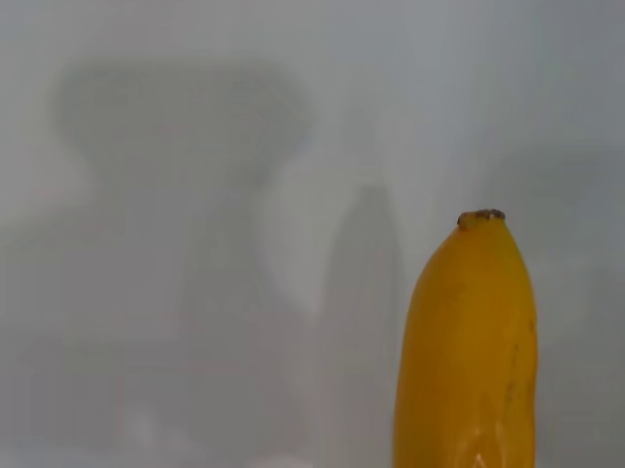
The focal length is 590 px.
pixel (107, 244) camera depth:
9.2 inches.
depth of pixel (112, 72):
9.2 inches.
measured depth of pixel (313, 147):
9.4 inches.
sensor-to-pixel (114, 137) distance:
9.2 inches.
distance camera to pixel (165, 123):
9.3 inches.
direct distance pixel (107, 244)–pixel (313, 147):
3.5 inches.
